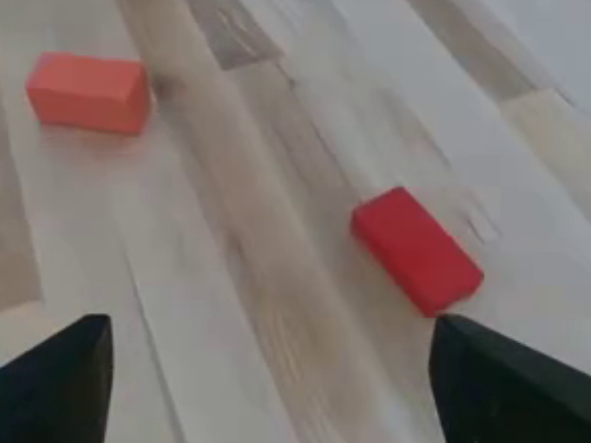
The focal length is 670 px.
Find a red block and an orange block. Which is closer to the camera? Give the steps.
Red block: pixel (425, 261), depth ≈ 30.3 cm
Orange block: pixel (89, 93), depth ≈ 36.0 cm
Compare the depths: 30.3 < 36.0
Closer: red block
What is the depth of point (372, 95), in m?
0.385
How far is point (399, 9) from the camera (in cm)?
42.6
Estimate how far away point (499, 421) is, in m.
0.085
